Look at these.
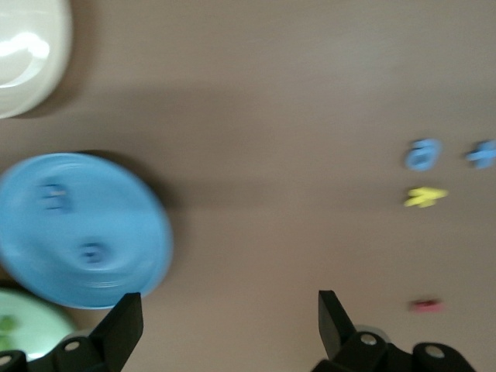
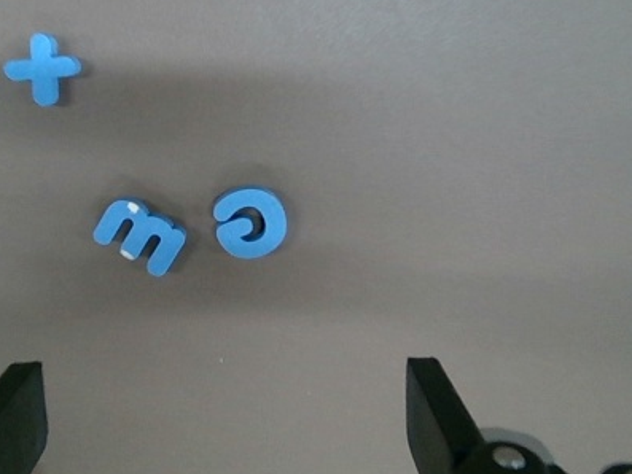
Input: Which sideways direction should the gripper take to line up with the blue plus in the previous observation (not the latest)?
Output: right
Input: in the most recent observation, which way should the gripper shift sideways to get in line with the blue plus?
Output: left
